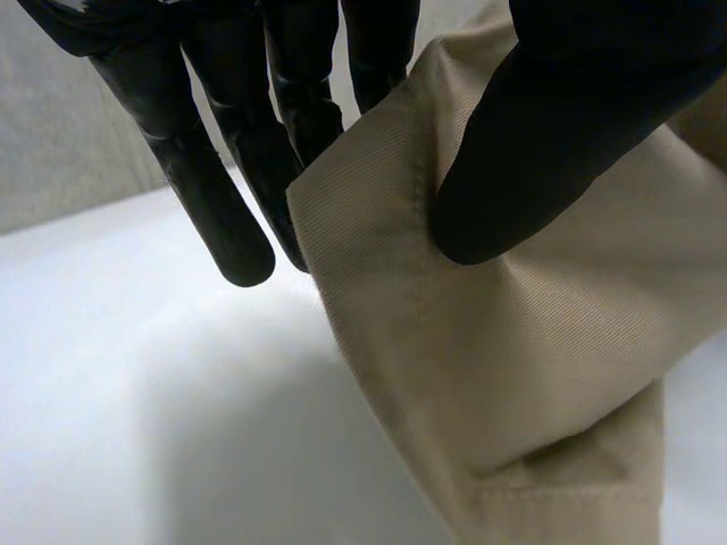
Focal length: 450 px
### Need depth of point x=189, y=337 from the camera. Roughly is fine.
I'd estimate 0.24 meters.

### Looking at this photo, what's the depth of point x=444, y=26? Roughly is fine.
I'd say 0.79 meters.

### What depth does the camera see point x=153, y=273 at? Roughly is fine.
That's 0.32 meters.

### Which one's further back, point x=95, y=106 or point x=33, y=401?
Point x=95, y=106 is the farther one.

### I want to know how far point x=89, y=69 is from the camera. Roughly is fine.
About 0.53 meters.

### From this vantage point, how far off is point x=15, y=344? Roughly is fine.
Depth: 0.27 meters.

